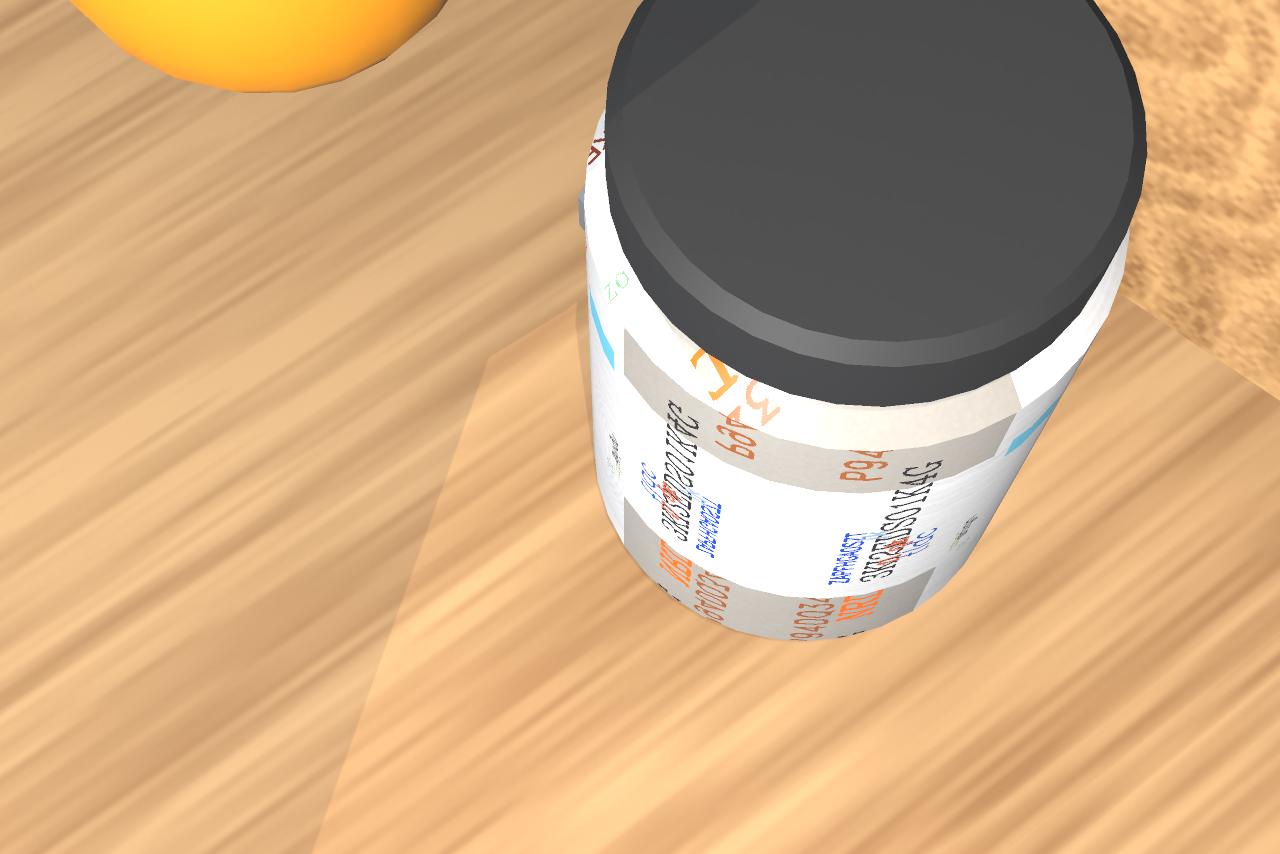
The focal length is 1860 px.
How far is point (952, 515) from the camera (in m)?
0.24
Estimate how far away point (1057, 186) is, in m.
0.20
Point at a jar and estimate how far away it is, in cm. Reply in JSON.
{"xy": [844, 286], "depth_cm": 19.6}
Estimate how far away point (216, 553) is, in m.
0.30
